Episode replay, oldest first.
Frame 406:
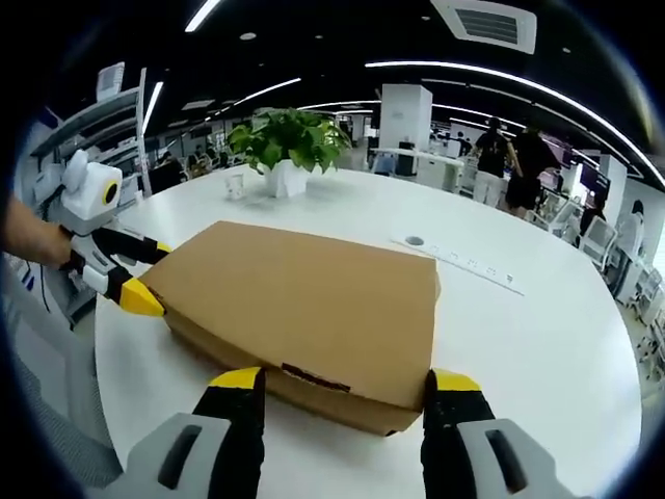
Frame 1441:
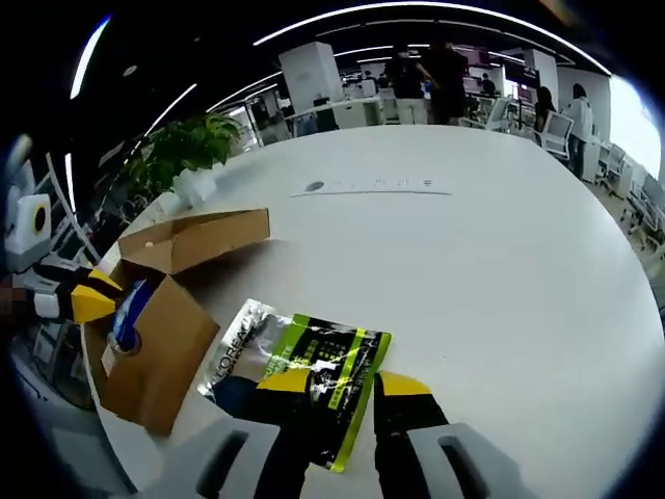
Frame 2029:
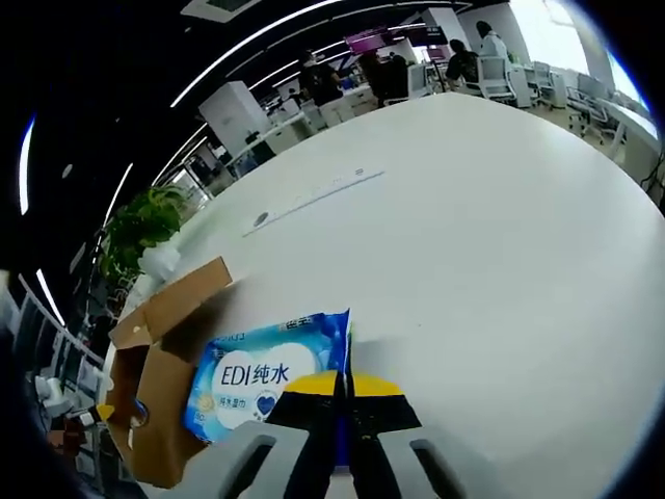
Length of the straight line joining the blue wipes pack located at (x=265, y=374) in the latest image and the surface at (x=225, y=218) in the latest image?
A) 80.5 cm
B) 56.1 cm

B) 56.1 cm

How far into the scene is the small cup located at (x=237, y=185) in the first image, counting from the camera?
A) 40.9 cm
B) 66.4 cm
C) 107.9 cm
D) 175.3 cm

B) 66.4 cm

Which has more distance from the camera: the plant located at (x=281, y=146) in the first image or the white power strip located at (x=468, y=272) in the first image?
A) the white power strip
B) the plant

B) the plant

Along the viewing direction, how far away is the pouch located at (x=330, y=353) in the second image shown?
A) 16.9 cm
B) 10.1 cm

A) 16.9 cm

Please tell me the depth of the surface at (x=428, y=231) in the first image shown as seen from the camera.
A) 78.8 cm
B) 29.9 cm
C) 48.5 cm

C) 48.5 cm

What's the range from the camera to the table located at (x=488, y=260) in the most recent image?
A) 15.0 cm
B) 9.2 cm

A) 15.0 cm

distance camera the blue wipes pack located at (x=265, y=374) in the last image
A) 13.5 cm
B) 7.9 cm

A) 13.5 cm

